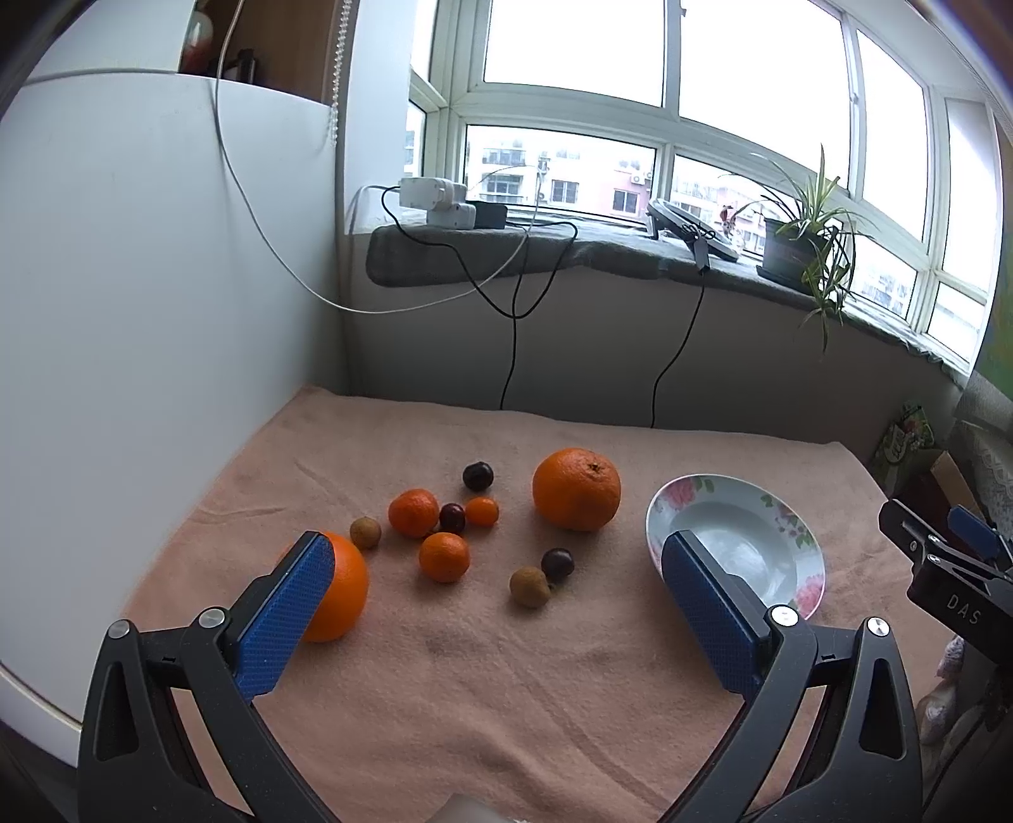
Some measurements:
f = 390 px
If the potted plant is nudged a bit to the left in the camera view, does the horizontal gap between it and the large smooth orange at x=575, y=487 shrink?
=> yes
Which way should the potted plant slide to reach the farther side edge of the photo, left or right?
=> left
If depth keying removed only the more distant of the potted plant and the large smooth orange at x=575, y=487, would the large smooth orange at x=575, y=487 stay in the picture?
=> yes
